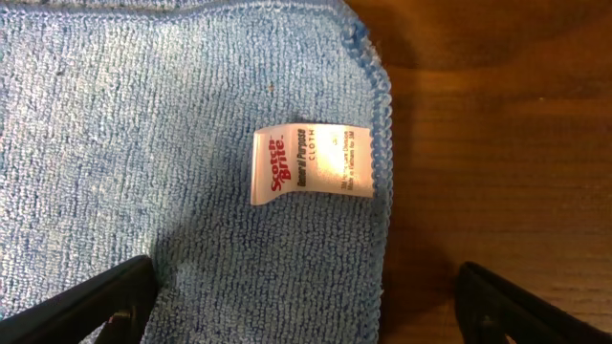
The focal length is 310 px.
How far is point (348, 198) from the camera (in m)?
0.092
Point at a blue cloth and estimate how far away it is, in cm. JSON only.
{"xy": [143, 90], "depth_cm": 10.0}
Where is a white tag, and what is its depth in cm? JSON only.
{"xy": [311, 157], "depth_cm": 8.9}
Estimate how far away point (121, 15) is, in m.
0.103
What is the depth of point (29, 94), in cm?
10.3
